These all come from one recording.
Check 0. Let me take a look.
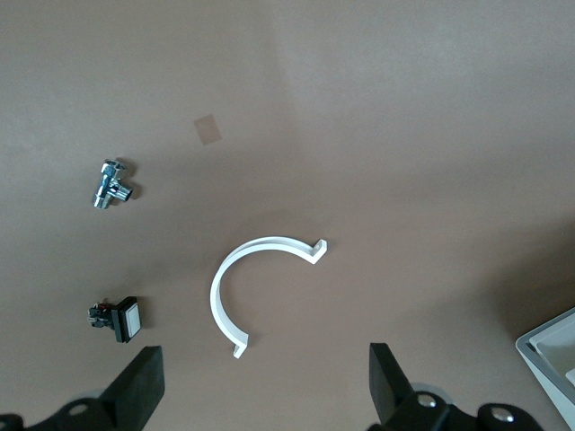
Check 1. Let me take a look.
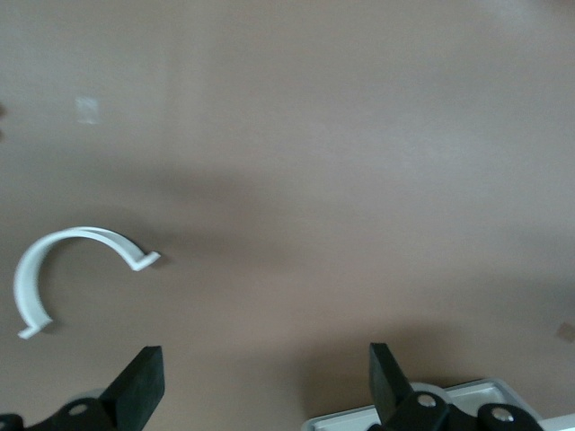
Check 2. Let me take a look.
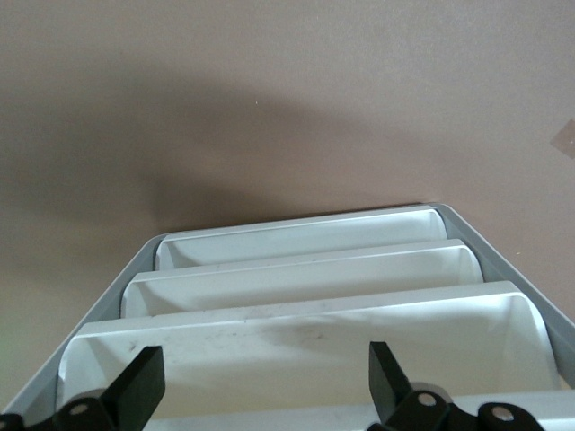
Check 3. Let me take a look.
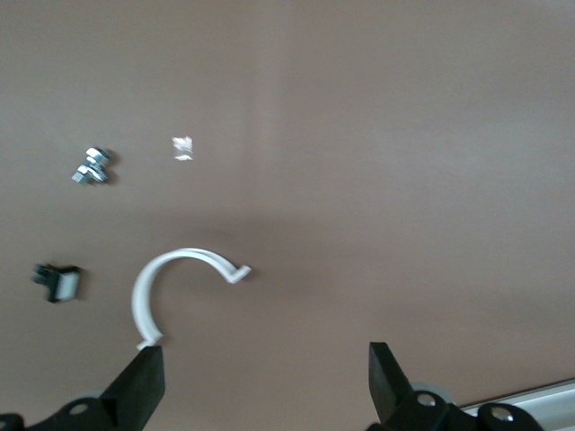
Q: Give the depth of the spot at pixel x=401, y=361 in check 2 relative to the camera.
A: Maybe 8.0 inches.
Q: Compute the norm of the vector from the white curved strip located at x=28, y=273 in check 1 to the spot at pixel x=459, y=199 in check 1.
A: Roughly 21.5 inches.
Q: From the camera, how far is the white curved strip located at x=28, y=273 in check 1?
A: Looks like 16.8 inches.
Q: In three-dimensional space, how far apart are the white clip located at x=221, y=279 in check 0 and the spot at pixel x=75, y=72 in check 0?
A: Just about 11.3 inches.
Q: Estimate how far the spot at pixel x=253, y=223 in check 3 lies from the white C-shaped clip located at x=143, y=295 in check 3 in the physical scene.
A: Around 7.5 inches, point to point.
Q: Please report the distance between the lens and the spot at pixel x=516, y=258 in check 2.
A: 13.7 inches.
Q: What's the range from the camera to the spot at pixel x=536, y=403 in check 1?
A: 19.6 inches.
